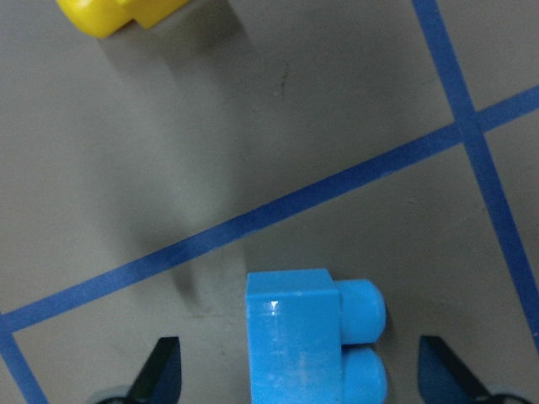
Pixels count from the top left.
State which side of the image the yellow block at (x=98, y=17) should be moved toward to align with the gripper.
right
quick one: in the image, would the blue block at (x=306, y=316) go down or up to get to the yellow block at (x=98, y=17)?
up
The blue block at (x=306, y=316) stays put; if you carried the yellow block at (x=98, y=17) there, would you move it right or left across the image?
right
